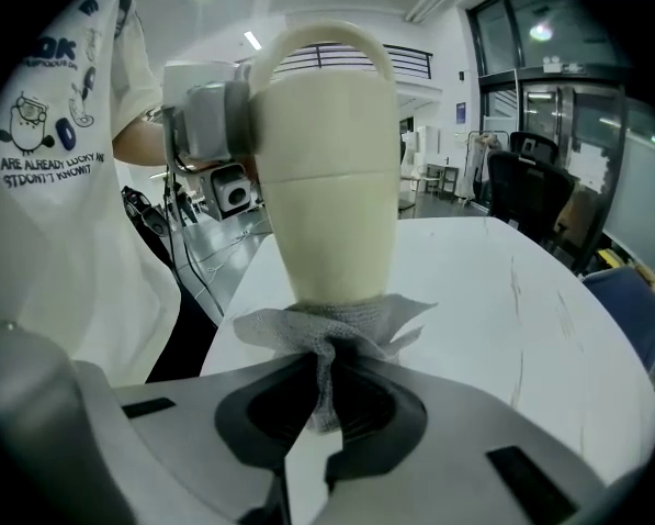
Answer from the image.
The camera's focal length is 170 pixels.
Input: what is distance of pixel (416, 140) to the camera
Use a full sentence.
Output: Pixel (416, 140) has a depth from the camera of 3.47 m.
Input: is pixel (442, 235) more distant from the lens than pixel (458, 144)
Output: no
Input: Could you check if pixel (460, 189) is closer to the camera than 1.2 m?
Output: no
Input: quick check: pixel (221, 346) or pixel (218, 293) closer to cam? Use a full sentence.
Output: In this photo, of pixel (221, 346) and pixel (218, 293), the one closer to the camera is pixel (221, 346).
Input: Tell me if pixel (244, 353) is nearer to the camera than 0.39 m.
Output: yes
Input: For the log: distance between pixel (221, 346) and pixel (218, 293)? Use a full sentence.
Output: From pixel (221, 346) to pixel (218, 293) it is 1.60 m.
